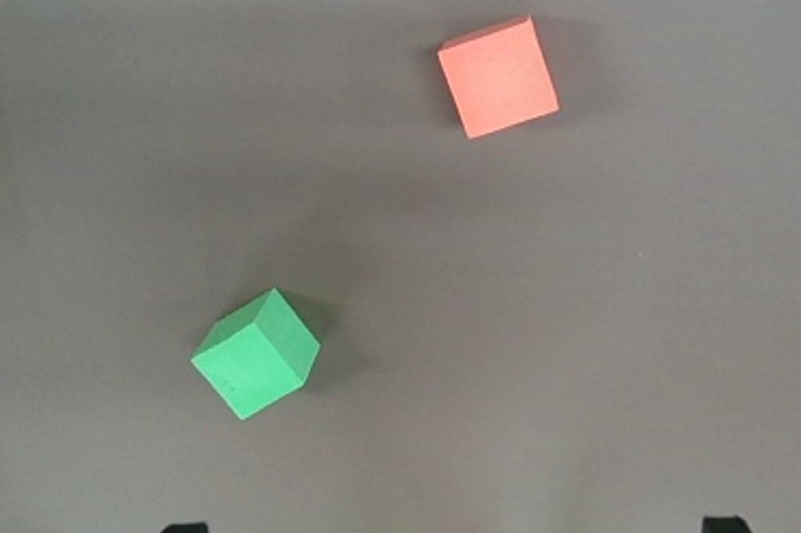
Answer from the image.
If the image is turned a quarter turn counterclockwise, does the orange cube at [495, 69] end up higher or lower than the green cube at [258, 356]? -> higher
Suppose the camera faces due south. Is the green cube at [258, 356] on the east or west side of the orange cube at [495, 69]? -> east
